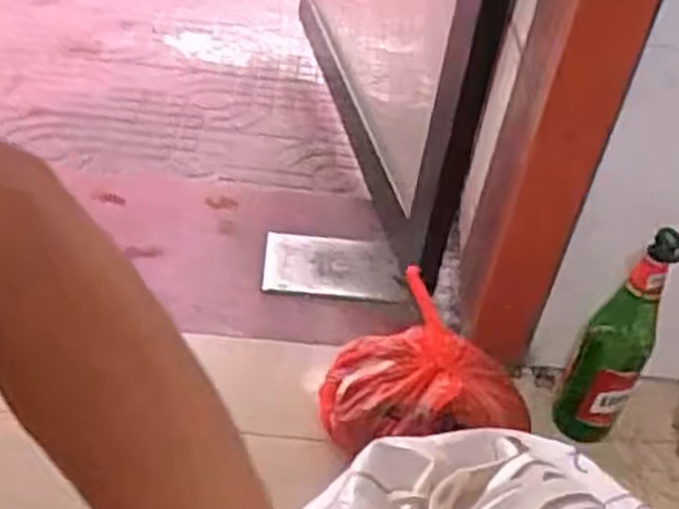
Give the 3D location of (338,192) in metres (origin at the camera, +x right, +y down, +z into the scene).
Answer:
(-0.002, -0.095, 1.268)

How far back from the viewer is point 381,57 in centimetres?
148.2

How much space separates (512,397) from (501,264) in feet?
1.41

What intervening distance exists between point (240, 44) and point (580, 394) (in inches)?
32.89

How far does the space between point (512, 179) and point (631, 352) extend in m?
0.48

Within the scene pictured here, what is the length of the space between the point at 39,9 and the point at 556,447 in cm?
134.1

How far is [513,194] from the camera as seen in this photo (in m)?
1.30

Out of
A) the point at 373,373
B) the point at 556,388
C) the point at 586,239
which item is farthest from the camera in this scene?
the point at 586,239

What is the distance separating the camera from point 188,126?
4.568ft

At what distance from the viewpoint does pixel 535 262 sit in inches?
51.68

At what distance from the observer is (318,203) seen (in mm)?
1251

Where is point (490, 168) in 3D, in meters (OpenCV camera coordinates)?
(0.237, -0.136, 1.297)

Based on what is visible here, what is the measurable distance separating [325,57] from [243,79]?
156 millimetres

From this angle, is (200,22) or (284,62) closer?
(200,22)

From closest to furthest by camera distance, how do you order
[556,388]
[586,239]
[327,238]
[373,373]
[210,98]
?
1. [373,373]
2. [556,388]
3. [327,238]
4. [586,239]
5. [210,98]

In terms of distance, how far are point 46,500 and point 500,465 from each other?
1.595ft

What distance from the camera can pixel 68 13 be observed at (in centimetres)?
157.7

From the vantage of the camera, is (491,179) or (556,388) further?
(491,179)

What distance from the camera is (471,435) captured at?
79.3 centimetres

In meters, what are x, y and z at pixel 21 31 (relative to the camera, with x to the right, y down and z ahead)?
(-0.645, -0.452, 1.656)

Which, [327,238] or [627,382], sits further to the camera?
[327,238]

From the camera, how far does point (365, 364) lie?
2.957ft

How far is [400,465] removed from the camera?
76.1cm
